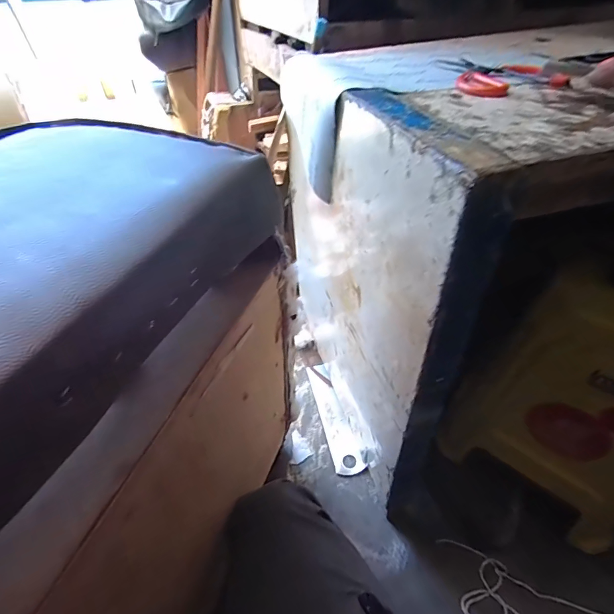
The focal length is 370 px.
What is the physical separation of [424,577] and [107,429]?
686 mm

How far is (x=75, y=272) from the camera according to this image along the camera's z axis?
0.235 metres

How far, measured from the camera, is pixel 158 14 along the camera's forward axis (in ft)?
5.365

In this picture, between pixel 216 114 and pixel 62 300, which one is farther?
pixel 216 114

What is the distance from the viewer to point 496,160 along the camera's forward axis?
295 millimetres

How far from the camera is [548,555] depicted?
71.2cm

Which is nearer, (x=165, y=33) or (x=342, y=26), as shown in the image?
(x=342, y=26)

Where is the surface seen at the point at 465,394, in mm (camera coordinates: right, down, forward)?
(323, 180, 757)

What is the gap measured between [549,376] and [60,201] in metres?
0.704

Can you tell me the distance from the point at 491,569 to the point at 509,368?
0.387m

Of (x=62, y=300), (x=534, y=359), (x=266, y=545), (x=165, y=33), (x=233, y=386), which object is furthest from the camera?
(x=165, y=33)

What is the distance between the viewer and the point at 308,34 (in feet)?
2.564

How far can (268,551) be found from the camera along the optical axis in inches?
19.86

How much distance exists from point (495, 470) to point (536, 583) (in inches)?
7.67

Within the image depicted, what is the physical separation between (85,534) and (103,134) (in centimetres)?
36.3

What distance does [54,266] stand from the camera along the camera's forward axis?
0.770ft

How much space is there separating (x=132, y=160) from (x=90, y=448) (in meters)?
0.254

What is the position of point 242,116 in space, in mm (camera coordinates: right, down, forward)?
(-227, -670, 1303)

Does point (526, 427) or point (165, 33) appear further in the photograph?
point (165, 33)

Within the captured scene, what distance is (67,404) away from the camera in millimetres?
241

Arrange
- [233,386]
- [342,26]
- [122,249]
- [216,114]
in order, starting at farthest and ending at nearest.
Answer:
1. [216,114]
2. [342,26]
3. [233,386]
4. [122,249]

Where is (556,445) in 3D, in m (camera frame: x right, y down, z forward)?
(0.442, 0.246, 0.655)

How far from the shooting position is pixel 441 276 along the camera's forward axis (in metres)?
0.342
